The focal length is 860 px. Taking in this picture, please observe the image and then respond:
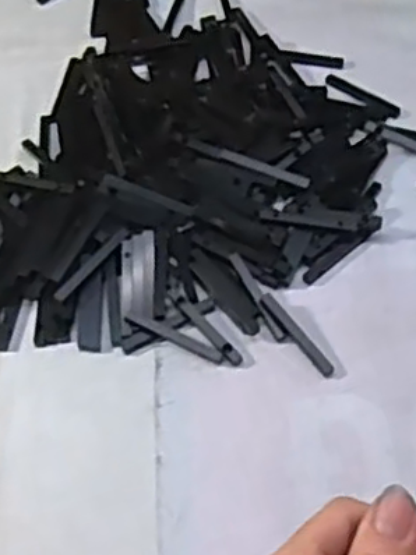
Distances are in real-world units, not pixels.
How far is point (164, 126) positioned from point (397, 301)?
25.5 centimetres

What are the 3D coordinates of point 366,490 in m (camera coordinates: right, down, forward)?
(0.106, 0.143, 0.563)

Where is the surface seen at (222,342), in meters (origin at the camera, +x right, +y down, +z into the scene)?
(0.011, 0.048, 0.635)

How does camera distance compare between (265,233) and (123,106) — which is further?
(123,106)

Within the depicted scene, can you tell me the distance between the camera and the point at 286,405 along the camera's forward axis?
610 mm

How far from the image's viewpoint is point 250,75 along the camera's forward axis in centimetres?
76.8

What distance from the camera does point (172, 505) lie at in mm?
577

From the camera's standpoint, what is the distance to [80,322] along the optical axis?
657mm

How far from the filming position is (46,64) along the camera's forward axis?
2.703 ft

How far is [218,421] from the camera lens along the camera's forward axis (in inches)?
23.94

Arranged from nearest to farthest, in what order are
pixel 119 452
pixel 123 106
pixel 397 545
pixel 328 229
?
pixel 397 545
pixel 119 452
pixel 328 229
pixel 123 106

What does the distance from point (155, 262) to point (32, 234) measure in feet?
0.334

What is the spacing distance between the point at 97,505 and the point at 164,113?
34.1 cm

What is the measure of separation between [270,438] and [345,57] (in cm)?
39.1

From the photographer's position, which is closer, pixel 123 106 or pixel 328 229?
pixel 328 229

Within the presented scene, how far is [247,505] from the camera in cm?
57.0

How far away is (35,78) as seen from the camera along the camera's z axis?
815mm

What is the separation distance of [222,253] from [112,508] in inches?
8.26

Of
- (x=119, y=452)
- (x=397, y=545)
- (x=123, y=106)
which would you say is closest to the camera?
(x=397, y=545)

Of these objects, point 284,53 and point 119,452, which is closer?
point 119,452

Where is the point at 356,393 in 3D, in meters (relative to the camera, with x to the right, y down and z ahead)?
(0.107, 0.084, 0.605)

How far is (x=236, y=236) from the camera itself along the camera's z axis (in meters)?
0.678

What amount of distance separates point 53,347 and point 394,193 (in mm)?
299
